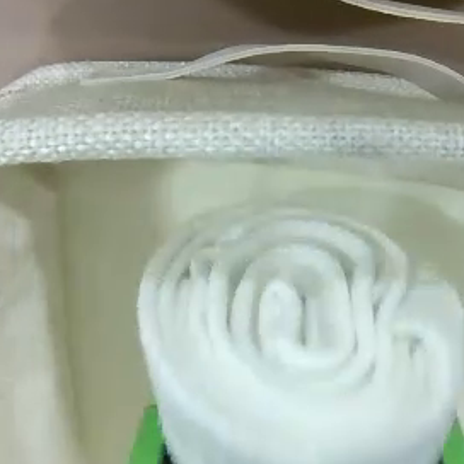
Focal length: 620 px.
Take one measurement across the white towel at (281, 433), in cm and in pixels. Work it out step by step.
Physical size: about 5.4 cm
Opposite edges: (164, 433), (446, 433)
Size in pixels = 446 - 164 = 282 px
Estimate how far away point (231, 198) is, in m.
0.211
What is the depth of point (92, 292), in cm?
21.7
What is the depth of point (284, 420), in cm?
10.4
